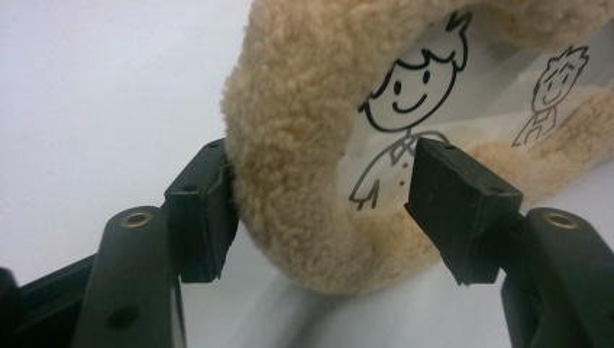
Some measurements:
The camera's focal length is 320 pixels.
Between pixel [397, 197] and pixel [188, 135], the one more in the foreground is pixel [397, 197].
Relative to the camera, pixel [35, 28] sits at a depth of 22.7 centimetres.
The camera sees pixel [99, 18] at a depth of 24.2 centimetres.
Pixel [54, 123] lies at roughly 17.5 centimetres from the camera.
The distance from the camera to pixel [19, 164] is 15.7 centimetres.
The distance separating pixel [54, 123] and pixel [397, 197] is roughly 18.8 centimetres.
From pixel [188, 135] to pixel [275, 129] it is 12.0 centimetres.
